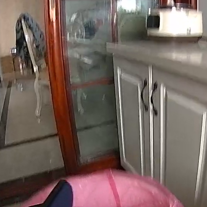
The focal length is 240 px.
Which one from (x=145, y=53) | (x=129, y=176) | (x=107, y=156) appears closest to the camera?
(x=129, y=176)

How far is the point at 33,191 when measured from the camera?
137.1 centimetres

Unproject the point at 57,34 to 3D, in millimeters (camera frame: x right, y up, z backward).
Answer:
(-243, 351, -1168)

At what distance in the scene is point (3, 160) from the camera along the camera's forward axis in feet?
5.751

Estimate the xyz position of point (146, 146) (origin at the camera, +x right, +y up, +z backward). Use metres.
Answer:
(0.185, -0.186, -0.996)

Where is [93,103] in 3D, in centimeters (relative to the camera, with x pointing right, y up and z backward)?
(-6.0, 0.0, -141.7)

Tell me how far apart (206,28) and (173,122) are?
2.566 ft

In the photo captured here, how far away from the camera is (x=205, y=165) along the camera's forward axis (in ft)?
2.082

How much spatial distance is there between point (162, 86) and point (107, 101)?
680 millimetres

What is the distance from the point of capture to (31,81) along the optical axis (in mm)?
4279

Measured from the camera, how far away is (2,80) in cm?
469.3

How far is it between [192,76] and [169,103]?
0.560 ft

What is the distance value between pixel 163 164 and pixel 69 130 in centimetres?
64.0

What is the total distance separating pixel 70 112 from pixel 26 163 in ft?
2.213

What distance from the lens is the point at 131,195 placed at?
363mm

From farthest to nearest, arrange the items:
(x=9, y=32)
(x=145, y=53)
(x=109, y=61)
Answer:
(x=9, y=32) > (x=109, y=61) > (x=145, y=53)

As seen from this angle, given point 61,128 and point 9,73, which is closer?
point 61,128

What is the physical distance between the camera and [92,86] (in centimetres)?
138.3

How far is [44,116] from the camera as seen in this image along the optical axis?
2.586 meters

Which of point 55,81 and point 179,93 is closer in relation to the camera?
point 179,93

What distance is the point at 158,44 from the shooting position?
3.420ft

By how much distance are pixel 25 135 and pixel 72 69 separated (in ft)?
3.742

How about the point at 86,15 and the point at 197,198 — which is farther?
the point at 86,15
